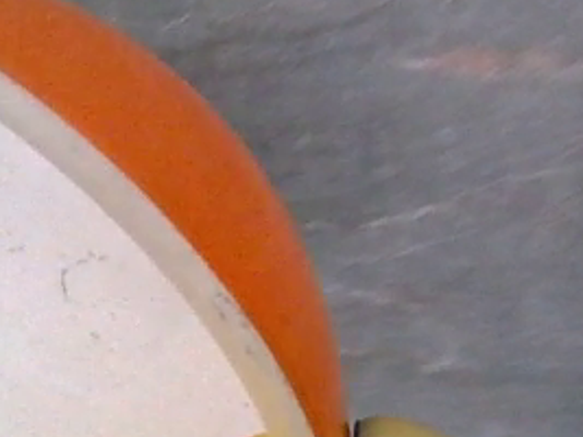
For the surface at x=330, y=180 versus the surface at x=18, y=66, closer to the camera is the surface at x=18, y=66.
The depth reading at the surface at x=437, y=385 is 29.7 centimeters.
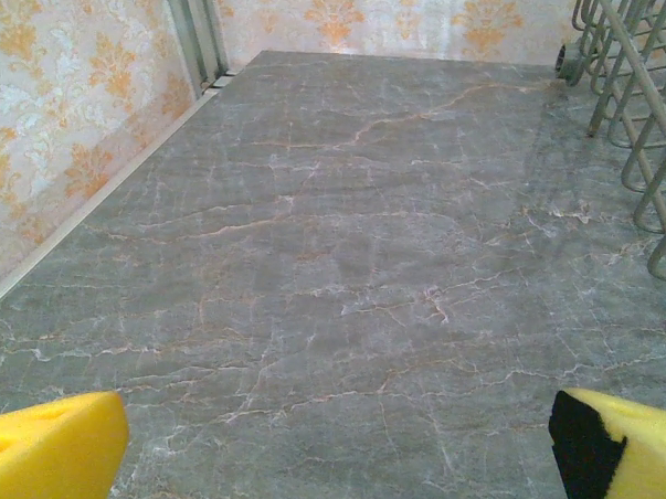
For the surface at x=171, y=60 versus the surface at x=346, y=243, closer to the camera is the surface at x=346, y=243.
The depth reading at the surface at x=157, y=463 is 16.5 centimeters.
